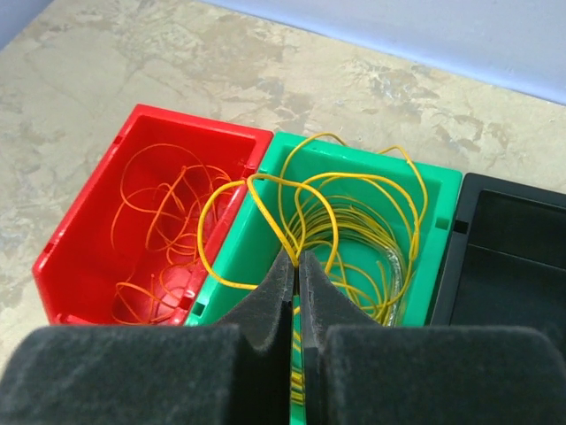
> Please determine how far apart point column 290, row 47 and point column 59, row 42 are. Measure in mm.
Approximately 311 millimeters
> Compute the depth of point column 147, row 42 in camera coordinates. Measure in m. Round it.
Approximately 0.46 meters
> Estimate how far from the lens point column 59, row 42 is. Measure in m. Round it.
Approximately 0.50 meters
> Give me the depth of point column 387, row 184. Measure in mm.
Approximately 235 millimeters
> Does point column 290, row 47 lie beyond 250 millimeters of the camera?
Yes
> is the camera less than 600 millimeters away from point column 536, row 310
Yes
